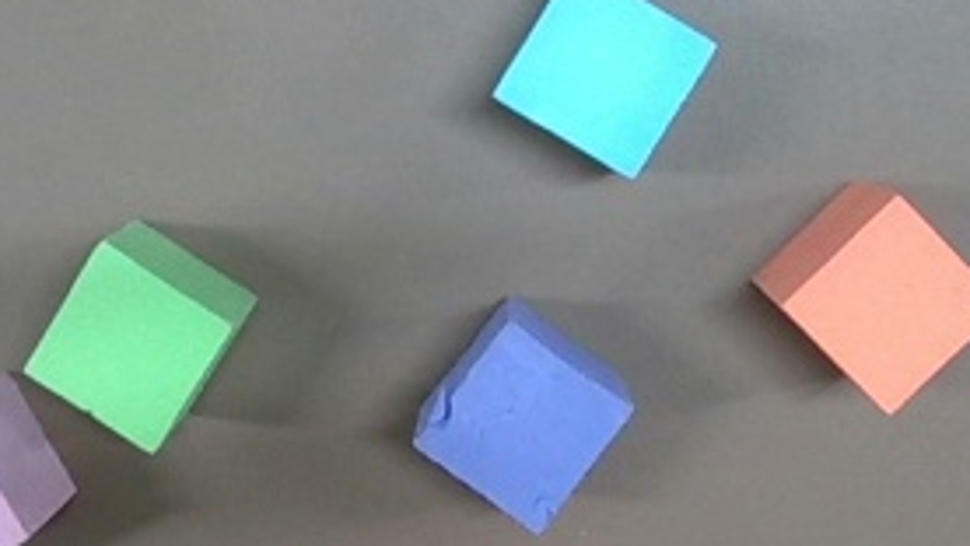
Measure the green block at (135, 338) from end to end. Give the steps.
Physical span ~ 7.0 cm
Edge pixels: (90, 412), (188, 254)
Apparent span = sqrt((188 - 90)**2 + (412 - 254)**2) = 186 px
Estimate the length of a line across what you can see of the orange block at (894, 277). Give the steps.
Physical span ~ 5.9 cm
Edge pixels: (822, 349), (936, 236)
Apparent span = sqrt((936 - 822)**2 + (349 - 236)**2) = 161 px
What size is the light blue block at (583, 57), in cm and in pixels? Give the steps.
Physical span ~ 5.9 cm
Edge pixels: (532, 26), (673, 112)
Apparent span = sqrt((673 - 532)**2 + (112 - 26)**2) = 165 px
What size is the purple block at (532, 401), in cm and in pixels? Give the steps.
Physical span ~ 6.6 cm
Edge pixels: (470, 485), (575, 345)
Apparent span = sqrt((575 - 470)**2 + (485 - 345)**2) = 175 px
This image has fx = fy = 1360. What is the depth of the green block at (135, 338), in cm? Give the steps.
Distance = focal length * physical span / apparent span = 1360 * 7.0 / 186 = 51.2 cm
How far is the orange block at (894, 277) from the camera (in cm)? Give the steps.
Distance = focal length * physical span / apparent span = 1360 * 5.9 / 161 = 49.8 cm
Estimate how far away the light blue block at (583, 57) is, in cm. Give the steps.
Distance = focal length * physical span / apparent span = 1360 * 5.9 / 165 = 48.6 cm
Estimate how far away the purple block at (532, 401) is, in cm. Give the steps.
Distance = focal length * physical span / apparent span = 1360 * 6.6 / 175 = 51.3 cm
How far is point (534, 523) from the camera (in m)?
0.515
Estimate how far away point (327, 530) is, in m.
0.579
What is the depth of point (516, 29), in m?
0.548
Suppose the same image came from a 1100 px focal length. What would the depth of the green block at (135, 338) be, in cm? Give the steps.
Distance = focal length * physical span / apparent span = 1100 * 7.0 / 186 = 41.4 cm
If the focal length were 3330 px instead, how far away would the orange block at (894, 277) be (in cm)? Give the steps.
Distance = focal length * physical span / apparent span = 3330 * 5.9 / 161 = 122.0 cm
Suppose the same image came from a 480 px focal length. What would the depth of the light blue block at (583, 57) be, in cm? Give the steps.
Distance = focal length * physical span / apparent span = 480 * 5.9 / 165 = 17.2 cm
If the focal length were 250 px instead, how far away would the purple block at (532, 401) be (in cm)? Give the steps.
Distance = focal length * physical span / apparent span = 250 * 6.6 / 175 = 9.4 cm
